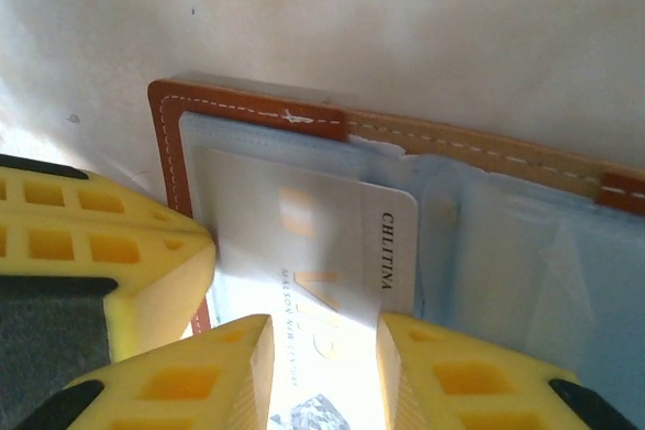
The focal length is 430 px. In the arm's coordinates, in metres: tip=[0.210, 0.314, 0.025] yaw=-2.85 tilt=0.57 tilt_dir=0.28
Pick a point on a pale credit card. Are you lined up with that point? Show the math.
Pale credit card: at (302, 233)
Spot straight below the gripper: (342, 315)
Gap right in the image ≈ -0.012 m
Gap up in the image ≈ 0.017 m
Image right, in the arm's axes = (cos(yaw), sin(yaw)) = (cos(-2.85), sin(-2.85)) = (-0.958, -0.287)
Image up, in the arm's axes = (-sin(yaw), cos(yaw)) = (0.287, -0.958)
Move = gap right × image right + gap up × image up = -0.012 × (-0.958, -0.287) + 0.017 × (0.287, -0.958) = (0.016, -0.013) m
Goal = tip + move = (0.210, 0.314) + (0.016, -0.013) = (0.226, 0.301) m
Length of the move = √(0.016² + (-0.013)²) = 0.021 m
Lined up (within 0.02 m)? 0.021 ≥ 0.02, so no
